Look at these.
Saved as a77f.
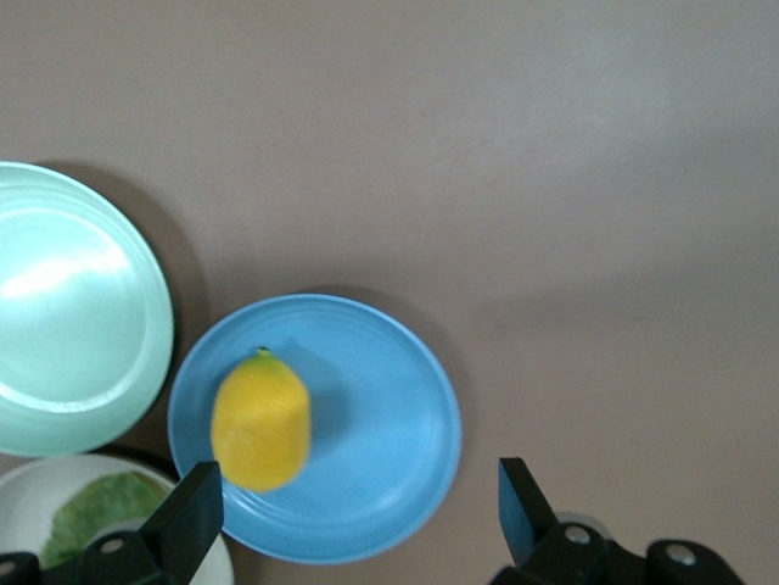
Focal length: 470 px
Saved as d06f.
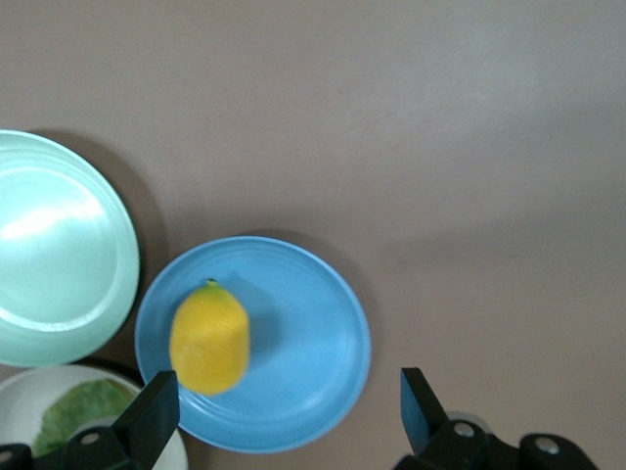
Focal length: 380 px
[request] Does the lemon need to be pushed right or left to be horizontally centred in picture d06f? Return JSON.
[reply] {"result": "right"}
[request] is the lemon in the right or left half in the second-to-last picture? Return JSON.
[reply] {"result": "left"}
